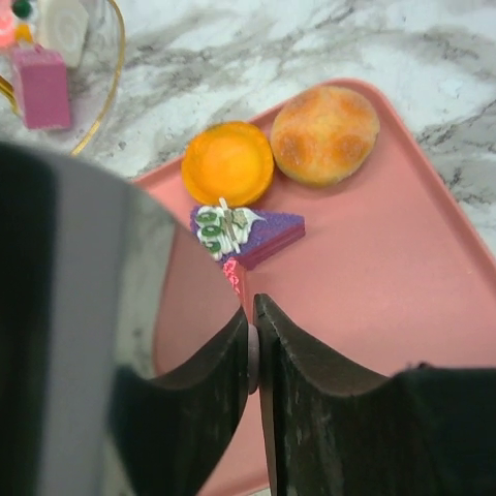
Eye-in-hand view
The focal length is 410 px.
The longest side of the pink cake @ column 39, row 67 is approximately 61 mm.
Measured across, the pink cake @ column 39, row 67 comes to 41 mm.
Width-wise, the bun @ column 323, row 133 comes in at 61 mm.
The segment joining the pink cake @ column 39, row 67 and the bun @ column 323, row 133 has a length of 217 mm.
